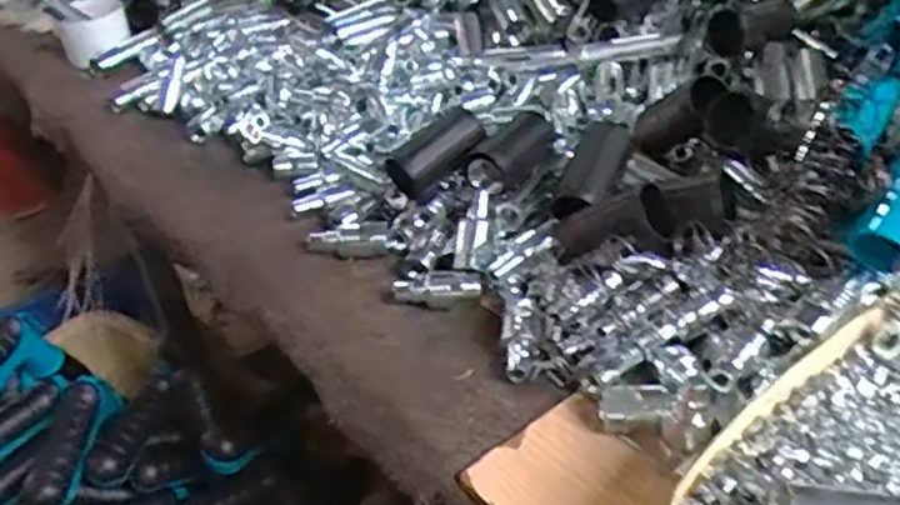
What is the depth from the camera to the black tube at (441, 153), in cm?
51.2
